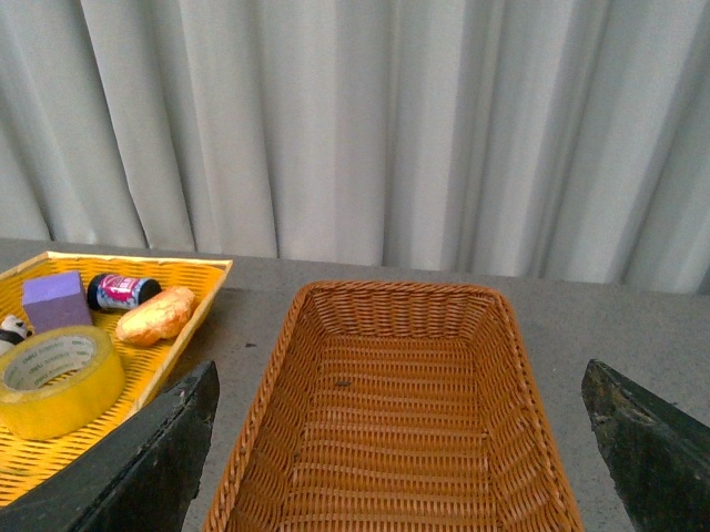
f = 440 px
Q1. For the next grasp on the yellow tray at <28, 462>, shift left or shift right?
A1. left

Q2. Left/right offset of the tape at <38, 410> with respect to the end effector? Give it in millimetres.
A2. 293 mm left or so.

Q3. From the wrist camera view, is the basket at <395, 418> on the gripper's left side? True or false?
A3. False.

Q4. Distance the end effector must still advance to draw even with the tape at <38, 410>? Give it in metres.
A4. About 0.200 m along the axis.

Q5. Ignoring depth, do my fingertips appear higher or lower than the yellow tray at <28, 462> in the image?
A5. The fingertips are higher in the image.

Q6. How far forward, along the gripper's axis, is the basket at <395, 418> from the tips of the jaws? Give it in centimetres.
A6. Approx. 21.9 cm.

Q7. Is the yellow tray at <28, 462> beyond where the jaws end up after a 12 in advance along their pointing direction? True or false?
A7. False.

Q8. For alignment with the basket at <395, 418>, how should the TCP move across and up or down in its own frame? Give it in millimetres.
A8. You'd move 29 mm right and 263 mm down.

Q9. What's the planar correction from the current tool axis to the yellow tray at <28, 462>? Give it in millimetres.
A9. You'd move 300 mm left and 273 mm down.

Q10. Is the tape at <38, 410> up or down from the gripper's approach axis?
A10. Shift down.

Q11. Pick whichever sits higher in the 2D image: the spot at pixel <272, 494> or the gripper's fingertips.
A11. In the 2D image, the gripper's fingertips appear higher than the spot at pixel <272, 494>.

